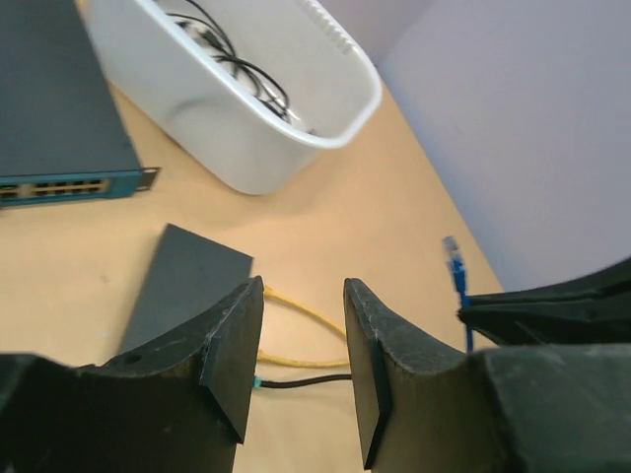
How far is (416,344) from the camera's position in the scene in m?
0.08

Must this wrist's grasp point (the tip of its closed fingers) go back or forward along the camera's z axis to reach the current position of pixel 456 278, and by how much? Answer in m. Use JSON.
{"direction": "forward", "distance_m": 0.102}

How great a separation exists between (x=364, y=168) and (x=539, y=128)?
34.3cm

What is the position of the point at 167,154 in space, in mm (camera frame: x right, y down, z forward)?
(-178, -104, 453)

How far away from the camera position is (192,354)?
76 millimetres

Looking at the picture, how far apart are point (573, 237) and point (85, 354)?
30.21 inches

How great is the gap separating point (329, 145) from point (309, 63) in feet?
0.81

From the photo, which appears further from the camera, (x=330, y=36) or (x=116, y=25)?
(x=330, y=36)

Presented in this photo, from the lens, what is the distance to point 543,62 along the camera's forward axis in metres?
0.69

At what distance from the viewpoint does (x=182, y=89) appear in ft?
1.27

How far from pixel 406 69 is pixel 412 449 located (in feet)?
3.15

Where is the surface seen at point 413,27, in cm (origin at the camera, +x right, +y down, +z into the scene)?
(21.5, -48.6, 86.4)

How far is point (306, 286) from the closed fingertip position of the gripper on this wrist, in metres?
0.34

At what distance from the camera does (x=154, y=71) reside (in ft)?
1.28

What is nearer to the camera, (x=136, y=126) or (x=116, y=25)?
(x=116, y=25)

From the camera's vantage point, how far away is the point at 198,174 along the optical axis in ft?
1.53

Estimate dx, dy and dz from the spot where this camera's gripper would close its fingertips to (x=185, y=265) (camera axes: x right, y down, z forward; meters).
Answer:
(-0.124, 0.007, 0.227)

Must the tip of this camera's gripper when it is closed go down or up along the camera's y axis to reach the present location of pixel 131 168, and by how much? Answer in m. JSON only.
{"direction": "up", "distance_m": 0.088}

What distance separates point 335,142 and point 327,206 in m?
0.18

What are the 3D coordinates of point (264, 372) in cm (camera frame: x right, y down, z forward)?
(-5.6, 13.6, 39.9)

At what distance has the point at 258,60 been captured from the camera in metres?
0.60

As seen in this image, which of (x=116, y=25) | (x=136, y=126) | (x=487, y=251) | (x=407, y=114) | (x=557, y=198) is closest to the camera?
(x=116, y=25)

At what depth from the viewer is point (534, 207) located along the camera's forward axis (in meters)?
0.74

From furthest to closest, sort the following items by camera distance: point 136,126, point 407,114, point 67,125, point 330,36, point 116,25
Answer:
point 407,114 → point 330,36 → point 136,126 → point 116,25 → point 67,125

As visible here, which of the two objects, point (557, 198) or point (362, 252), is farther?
point (557, 198)

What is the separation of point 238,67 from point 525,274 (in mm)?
656

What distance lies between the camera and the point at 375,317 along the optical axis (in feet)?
0.33
